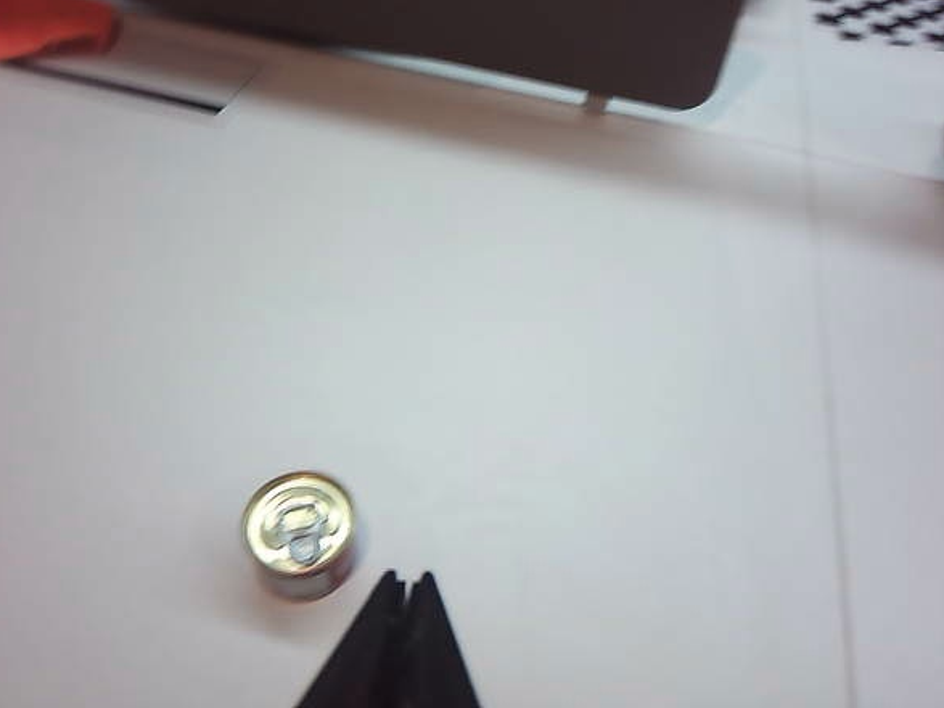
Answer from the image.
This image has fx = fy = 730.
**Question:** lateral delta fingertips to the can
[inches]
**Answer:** left 3.4

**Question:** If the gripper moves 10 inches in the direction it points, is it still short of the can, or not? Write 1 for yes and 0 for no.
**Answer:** 0

